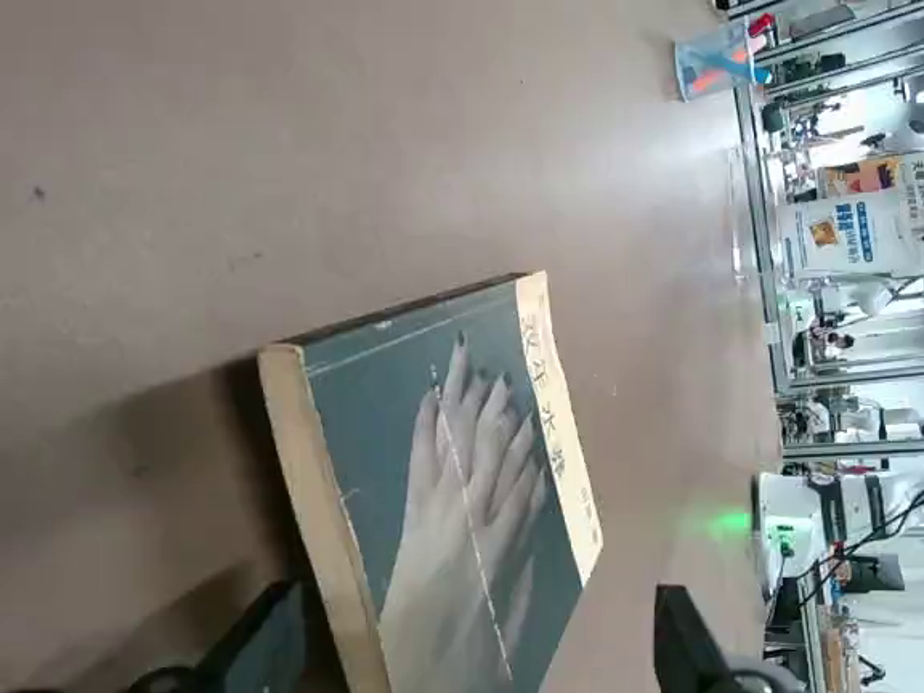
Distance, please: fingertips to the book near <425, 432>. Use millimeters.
60 mm

